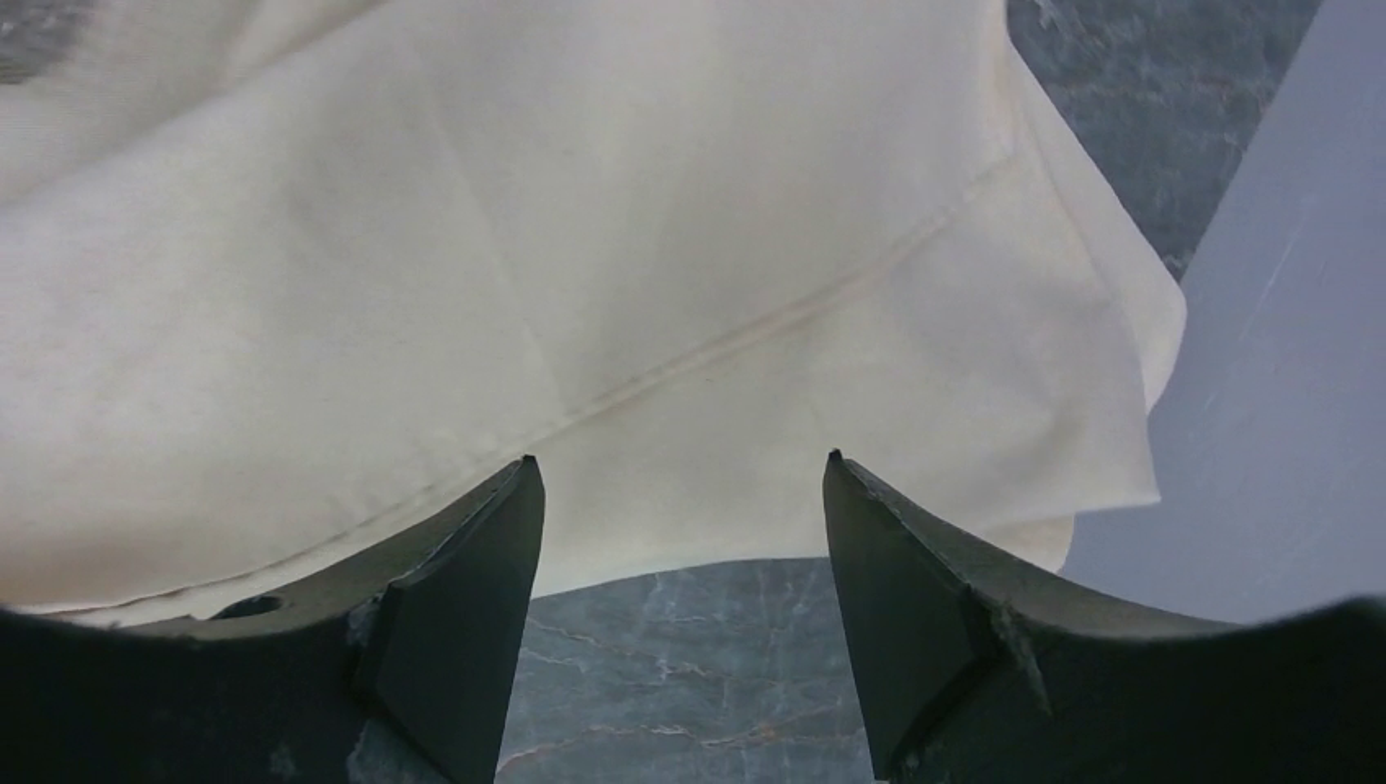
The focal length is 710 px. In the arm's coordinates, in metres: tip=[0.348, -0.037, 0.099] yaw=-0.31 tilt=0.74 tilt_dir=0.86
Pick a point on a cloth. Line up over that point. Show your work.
Cloth: pixel (670, 244)
Spot straight below the gripper: (592, 391)
Gap right in the picture ≈ 0.027 m
Gap up in the picture ≈ 0.047 m
Picture right, in the arm's axes = (cos(yaw), sin(yaw)) = (cos(-0.31), sin(-0.31)) = (0.952, -0.305)
Picture up, in the arm's axes = (-sin(yaw), cos(yaw)) = (0.305, 0.952)
Move = gap right × picture right + gap up × picture up = 0.027 × (0.952, -0.305) + 0.047 × (0.305, 0.952) = (0.040, 0.037) m
Target = tip + move = (0.348, -0.037) + (0.040, 0.037) = (0.388, 0.000) m
Distance to move = √(0.040² + 0.037²) = 0.054 m
Lined up to begin with (within 0.02 m)? 0.054 ≥ 0.02, so no
